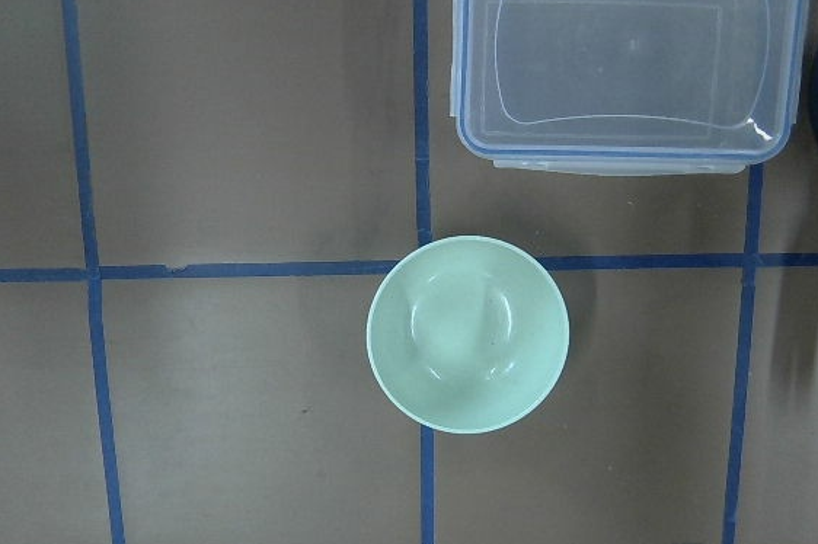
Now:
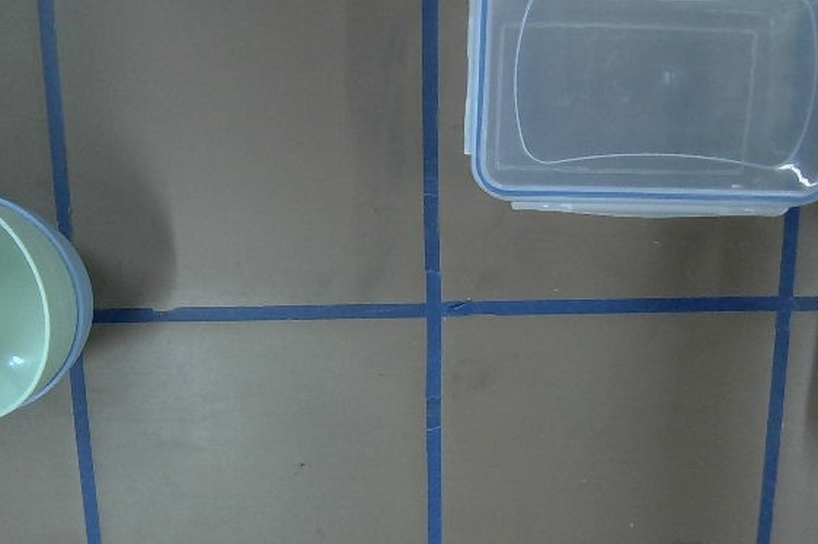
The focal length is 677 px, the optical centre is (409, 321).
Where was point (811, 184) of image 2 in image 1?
[766, 142]
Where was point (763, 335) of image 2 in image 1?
[730, 289]
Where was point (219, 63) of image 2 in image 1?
[226, 37]
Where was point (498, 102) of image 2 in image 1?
[480, 69]
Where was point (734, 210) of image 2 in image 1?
[697, 167]
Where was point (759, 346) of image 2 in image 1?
[726, 300]
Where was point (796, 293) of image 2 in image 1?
[761, 250]
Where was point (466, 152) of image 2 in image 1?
[452, 114]
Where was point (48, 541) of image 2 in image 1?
[69, 484]
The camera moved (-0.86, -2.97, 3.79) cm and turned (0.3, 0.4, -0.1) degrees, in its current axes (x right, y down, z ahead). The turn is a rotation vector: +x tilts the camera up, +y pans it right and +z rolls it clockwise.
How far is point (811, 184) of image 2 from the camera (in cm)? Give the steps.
Match in image 1: (766, 142)
Lens distortion: small
With the camera's turn undone = (766, 142) rotated by (-0.3, -0.4, 0.1) degrees = (760, 147)
Shift in x = 760 - 811 = -51 px
Pixels from centre = 760 - 409 = 351 px
Depth = (focal length · move right - pixels from centre · move ahead) / shift = (677 · (-0.86) - 351 · 3.79) / (-51) = (-582.22 - 1330.29) / (-51) = -1912.51 / (-51) = 37.5 cm
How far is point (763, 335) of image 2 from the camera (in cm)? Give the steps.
Match in image 1: (730, 289)
Lens distortion: small
With the camera's turn undone = (730, 289) rotated by (-0.3, -0.4, 0.1) degrees = (724, 293)
Shift in y = 293 - 335 = -42 px
Pixels from centre = 293 - 321 = -28 px
Depth = (focal length · move down - pixels from centre · move ahead) / shift = (677 · (-2.97) - (-28) · 3.79) / (-42) = (-2010.69 - (-106.12)) / (-42) = -1904.57 / (-42) = 45.3 cm
